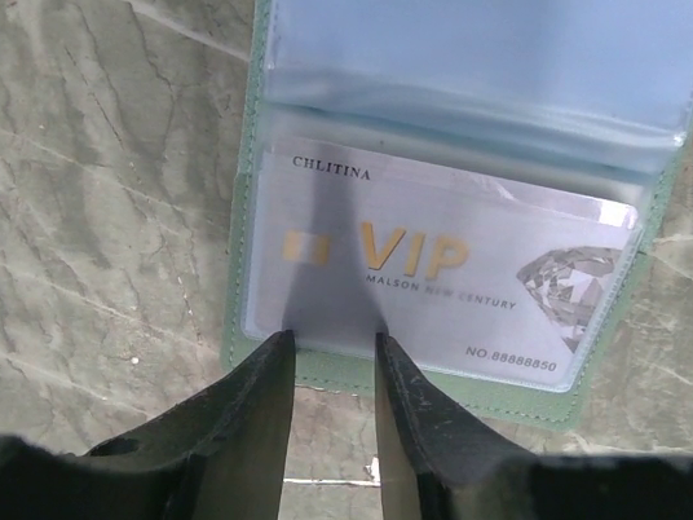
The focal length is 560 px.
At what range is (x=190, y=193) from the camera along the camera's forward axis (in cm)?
14.3

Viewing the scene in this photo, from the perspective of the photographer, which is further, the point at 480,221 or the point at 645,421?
the point at 645,421

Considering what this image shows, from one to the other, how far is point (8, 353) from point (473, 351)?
5.17 inches

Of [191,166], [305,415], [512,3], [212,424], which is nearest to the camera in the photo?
[212,424]

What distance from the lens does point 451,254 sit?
0.449 feet

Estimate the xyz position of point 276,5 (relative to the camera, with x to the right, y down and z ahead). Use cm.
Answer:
(-1.5, -5.4, 12.0)

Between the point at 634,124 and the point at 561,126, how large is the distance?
17mm

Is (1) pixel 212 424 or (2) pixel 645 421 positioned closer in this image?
(1) pixel 212 424

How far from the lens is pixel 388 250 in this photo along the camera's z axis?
0.138 meters

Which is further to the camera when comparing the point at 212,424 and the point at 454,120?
the point at 454,120

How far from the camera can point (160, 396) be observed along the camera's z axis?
165 millimetres

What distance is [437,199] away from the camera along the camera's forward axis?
0.132 metres

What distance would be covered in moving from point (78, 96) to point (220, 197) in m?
0.040

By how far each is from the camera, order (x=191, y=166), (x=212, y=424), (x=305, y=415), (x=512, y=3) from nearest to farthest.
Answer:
(x=212, y=424)
(x=512, y=3)
(x=191, y=166)
(x=305, y=415)

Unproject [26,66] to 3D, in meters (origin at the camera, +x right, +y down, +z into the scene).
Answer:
(-0.074, -0.045, 0.131)

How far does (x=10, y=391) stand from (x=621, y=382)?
0.182 m

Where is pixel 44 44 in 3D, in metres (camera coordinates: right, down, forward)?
(-0.069, -0.049, 0.130)

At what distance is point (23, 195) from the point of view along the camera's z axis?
14.3 cm

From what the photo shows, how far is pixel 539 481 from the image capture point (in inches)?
1.25

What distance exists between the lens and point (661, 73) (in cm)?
12.3

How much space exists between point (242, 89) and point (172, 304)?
0.200 ft

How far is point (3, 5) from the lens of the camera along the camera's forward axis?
12.7 cm

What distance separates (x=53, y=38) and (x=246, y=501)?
11.1 cm
